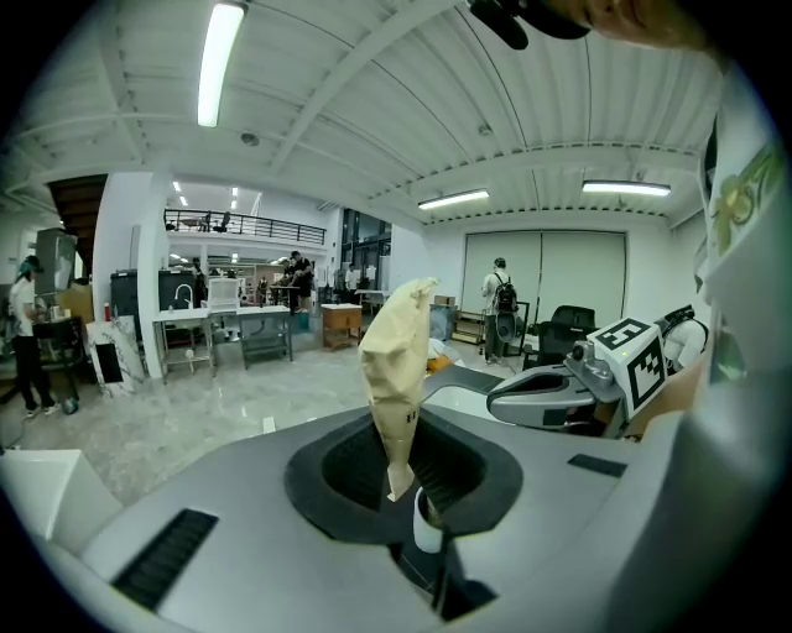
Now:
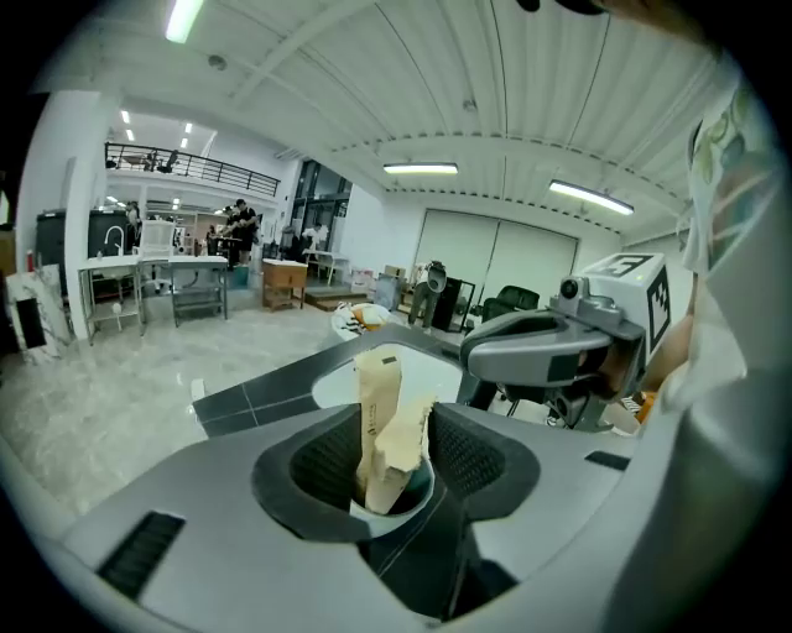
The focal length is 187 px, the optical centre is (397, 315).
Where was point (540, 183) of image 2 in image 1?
[572, 186]
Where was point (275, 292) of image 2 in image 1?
[334, 333]
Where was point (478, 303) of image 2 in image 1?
[535, 321]
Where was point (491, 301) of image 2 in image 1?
[546, 324]
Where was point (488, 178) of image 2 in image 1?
[520, 193]
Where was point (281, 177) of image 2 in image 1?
[327, 226]
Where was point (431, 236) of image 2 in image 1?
[475, 260]
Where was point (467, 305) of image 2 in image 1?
[523, 326]
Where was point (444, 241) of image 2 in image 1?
[490, 262]
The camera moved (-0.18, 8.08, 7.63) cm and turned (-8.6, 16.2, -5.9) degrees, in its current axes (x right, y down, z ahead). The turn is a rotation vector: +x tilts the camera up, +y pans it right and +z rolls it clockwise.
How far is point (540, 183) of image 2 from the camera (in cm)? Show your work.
Match in image 1: (572, 186)
Lens distortion: too large to triangulate
Depth by eye ≈ 229.6 cm
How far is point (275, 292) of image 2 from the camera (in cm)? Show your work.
Match in image 1: (334, 333)
Lens distortion: too large to triangulate
Depth by eye ≈ 279.6 cm
